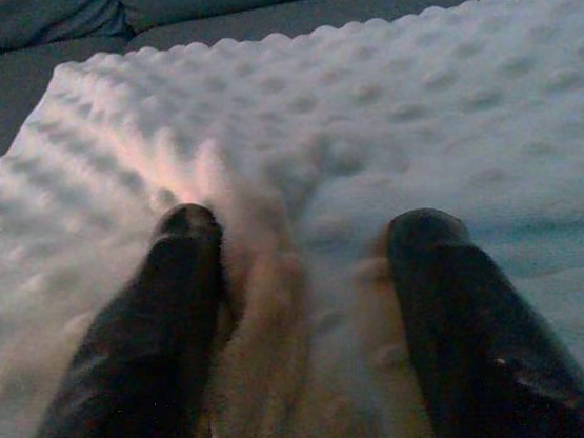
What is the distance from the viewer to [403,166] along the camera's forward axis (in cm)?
11.9

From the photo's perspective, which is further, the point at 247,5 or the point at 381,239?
the point at 247,5

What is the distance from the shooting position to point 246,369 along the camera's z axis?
77 millimetres

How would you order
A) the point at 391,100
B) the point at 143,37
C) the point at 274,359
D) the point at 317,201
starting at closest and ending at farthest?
1. the point at 274,359
2. the point at 317,201
3. the point at 391,100
4. the point at 143,37

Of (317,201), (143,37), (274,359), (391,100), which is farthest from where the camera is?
(143,37)

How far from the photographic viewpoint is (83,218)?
11.5 centimetres

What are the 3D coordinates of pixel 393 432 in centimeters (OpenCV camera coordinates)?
(1.7, 3.6, 7.2)

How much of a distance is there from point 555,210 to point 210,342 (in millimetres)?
82

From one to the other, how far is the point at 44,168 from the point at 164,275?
0.09m

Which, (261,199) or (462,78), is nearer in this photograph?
(261,199)

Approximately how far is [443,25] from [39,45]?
0.39 meters

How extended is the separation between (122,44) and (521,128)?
1.309 ft

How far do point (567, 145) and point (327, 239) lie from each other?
7.0cm

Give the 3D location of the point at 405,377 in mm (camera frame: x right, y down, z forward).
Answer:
(21, 29, 78)

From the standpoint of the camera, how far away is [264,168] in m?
0.11

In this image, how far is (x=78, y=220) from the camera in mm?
115

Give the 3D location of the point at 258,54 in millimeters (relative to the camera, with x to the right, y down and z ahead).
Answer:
(-15, -73, 186)

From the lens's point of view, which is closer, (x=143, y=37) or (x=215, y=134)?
(x=215, y=134)

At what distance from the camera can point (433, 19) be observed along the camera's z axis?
17.4 centimetres

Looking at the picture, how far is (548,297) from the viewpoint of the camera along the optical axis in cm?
8.7

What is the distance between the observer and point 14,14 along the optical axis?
397mm

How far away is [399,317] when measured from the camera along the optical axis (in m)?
0.09

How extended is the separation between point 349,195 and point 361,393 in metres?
0.05
